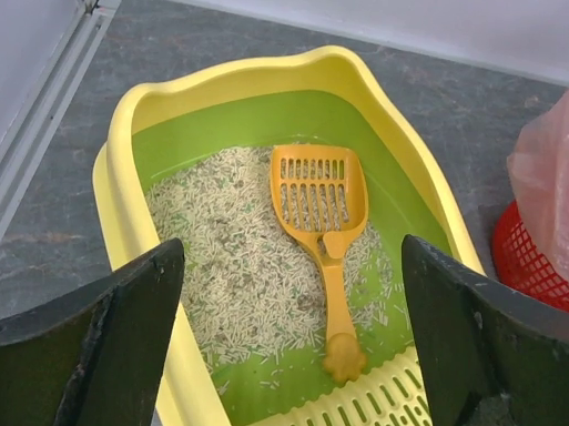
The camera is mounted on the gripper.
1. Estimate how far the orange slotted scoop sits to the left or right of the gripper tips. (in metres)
right: 0.027
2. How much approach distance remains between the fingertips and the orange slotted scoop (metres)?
0.237
